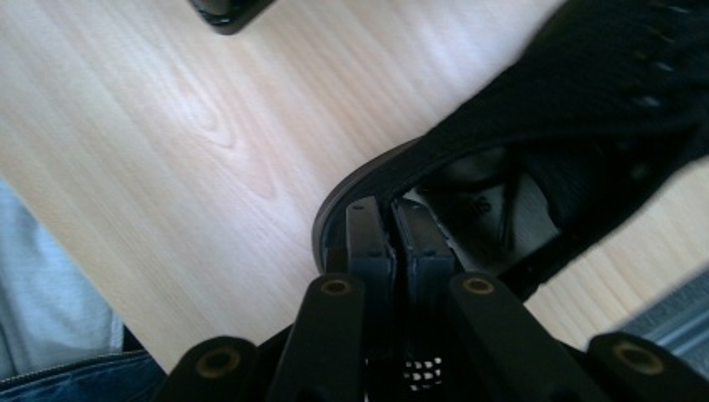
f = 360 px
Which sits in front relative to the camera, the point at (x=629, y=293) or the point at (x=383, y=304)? the point at (x=383, y=304)
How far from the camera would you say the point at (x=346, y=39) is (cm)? about 20cm
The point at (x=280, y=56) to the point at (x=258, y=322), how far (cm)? about 15cm
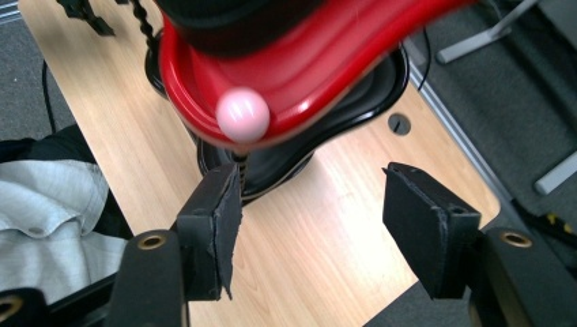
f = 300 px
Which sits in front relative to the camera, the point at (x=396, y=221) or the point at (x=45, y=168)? the point at (x=396, y=221)
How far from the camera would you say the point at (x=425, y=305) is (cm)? about 114cm
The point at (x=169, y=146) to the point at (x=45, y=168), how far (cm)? about 22cm
